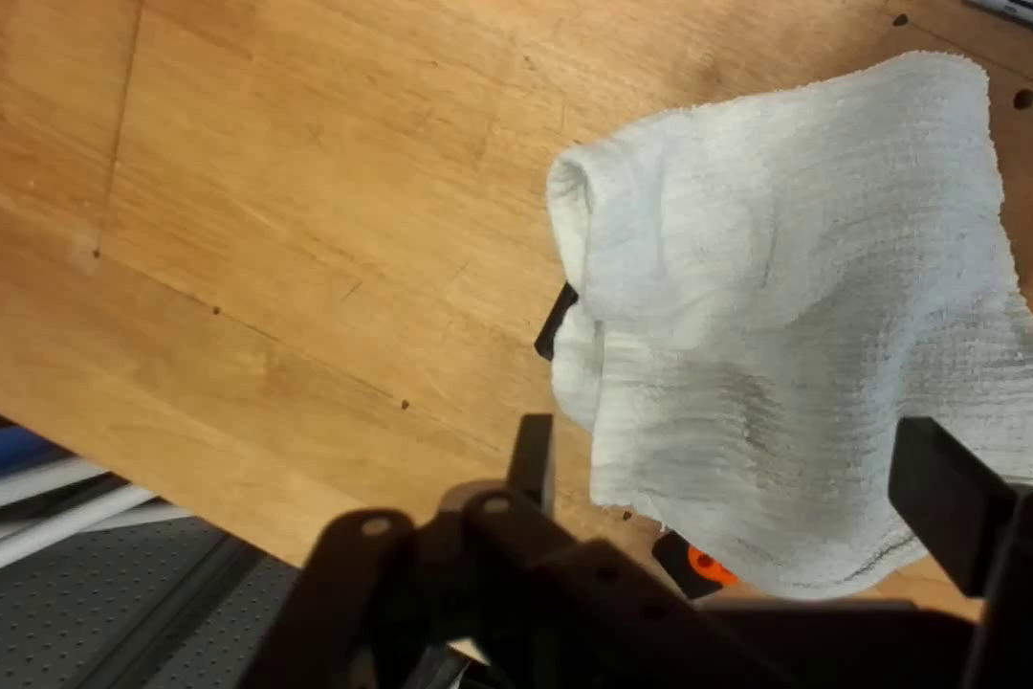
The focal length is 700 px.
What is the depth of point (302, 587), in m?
0.096
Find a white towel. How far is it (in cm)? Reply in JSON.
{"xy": [802, 312], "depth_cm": 23.8}
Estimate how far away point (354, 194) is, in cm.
40.7
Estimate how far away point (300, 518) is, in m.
0.471
